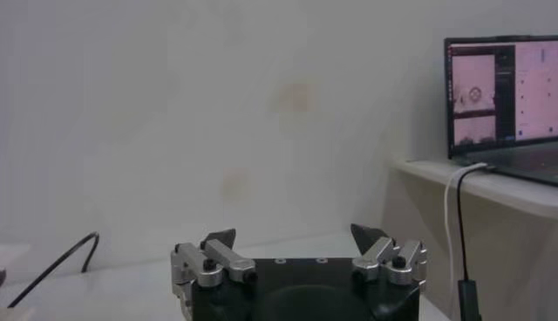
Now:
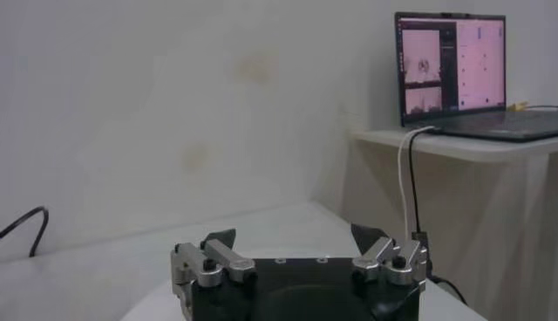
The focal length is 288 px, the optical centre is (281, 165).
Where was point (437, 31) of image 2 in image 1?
[492, 56]
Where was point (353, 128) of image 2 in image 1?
[395, 157]
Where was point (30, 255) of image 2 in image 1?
[83, 270]
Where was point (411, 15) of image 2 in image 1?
[463, 40]
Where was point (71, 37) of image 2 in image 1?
[126, 74]
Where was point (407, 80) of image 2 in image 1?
[456, 109]
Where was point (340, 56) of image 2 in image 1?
[383, 83]
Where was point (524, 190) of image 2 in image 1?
out of view
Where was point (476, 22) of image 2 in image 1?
[539, 43]
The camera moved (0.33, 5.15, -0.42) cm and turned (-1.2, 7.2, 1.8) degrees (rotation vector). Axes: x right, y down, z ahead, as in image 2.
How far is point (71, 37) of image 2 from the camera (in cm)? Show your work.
Same point in image 1: (126, 74)
Lens distortion: small
With the camera's turn undone = (126, 74) rotated by (1.2, -7.2, -1.8) degrees = (71, 65)
Shift in y = 65 - 37 = 28 px
Pixels from centre = 65 - 165 = -100 px
Depth = (focal length * move down - pixels from centre * move ahead) / shift = (288 * 5.15 - (-100) * (-0.42)) / 28 = (1483.2 - 42) / 28 = 1441.2 / 28 = 51.5 cm
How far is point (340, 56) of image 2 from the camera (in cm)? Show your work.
Same point in image 1: (383, 83)
Lens distortion: small
With the camera's turn undone = (383, 83) rotated by (1.2, -7.2, -1.8) degrees = (342, 77)
Shift in y = 77 - 56 = 21 px
Pixels from centre = 77 - 165 = -88 px
Depth = (focal length * move down - pixels from centre * move ahead) / shift = (288 * 5.15 - (-88) * (-0.42)) / 21 = (1483.2 - 36.96) / 21 = 1446.24 / 21 = 68.9 cm
